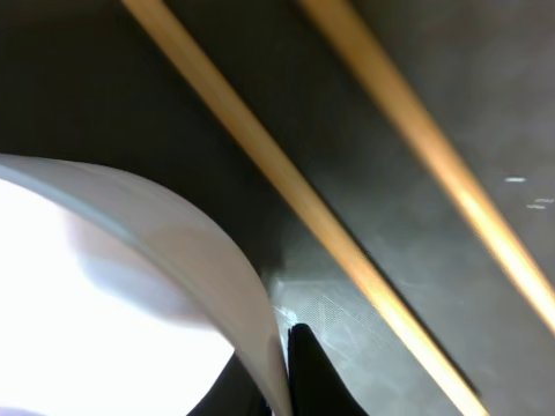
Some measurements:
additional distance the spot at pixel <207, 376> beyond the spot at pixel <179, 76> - 20 mm
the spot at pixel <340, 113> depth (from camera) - 99 mm
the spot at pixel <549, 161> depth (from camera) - 107 mm
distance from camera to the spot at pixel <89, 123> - 96 mm
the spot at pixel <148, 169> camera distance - 100 mm
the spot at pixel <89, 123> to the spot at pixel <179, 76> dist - 26 mm
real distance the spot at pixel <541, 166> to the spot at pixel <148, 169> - 111 mm
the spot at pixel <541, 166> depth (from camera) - 107 mm
